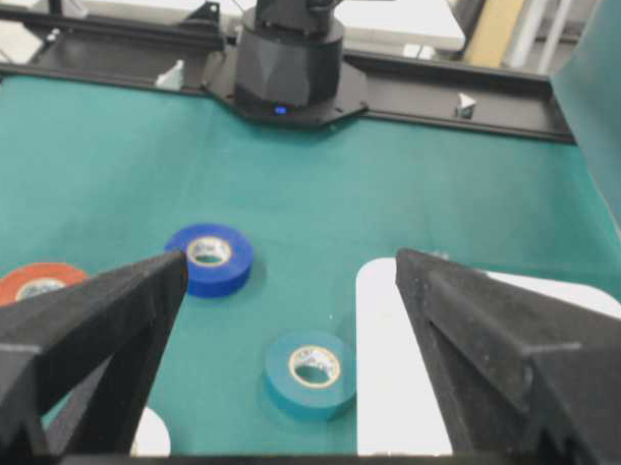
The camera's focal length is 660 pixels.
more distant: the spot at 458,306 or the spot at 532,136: The spot at 532,136
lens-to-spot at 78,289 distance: 117 millimetres
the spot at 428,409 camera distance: 465 millimetres
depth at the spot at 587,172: 763 millimetres
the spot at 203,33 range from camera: 860 millimetres
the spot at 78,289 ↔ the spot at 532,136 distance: 755 millimetres
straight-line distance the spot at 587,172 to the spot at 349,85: 294 millimetres
